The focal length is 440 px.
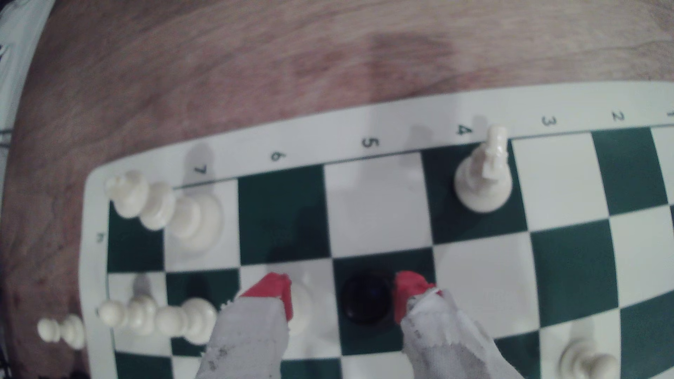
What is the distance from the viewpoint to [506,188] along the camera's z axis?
0.151 meters

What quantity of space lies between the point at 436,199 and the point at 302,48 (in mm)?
92

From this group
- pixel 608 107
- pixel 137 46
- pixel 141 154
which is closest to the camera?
pixel 608 107

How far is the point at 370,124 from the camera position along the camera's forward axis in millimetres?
173

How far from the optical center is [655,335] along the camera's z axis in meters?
0.130

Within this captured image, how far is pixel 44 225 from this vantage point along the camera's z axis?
19.2cm

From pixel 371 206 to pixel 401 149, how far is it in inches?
1.01

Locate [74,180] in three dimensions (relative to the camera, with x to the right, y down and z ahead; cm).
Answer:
(-15.8, -1.0, 19.5)

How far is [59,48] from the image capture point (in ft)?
0.764

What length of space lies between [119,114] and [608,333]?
0.258 meters

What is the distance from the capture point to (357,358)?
0.151 metres

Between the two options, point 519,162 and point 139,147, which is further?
point 139,147

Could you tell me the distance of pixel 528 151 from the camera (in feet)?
0.526

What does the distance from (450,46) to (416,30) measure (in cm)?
1.7

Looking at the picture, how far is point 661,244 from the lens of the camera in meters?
0.140

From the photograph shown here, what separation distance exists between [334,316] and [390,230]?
3.9cm

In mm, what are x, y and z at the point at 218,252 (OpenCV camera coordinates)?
(-56, 22, 170)

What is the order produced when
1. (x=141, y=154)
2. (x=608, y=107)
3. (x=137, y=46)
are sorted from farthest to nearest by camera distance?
(x=137, y=46) → (x=141, y=154) → (x=608, y=107)

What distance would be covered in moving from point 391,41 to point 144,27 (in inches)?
5.95

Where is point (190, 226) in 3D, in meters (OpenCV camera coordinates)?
(-0.063, 0.011, 0.157)

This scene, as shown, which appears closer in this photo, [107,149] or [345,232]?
[345,232]

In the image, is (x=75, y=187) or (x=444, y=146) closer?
(x=444, y=146)

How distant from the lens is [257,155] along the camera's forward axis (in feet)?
0.583
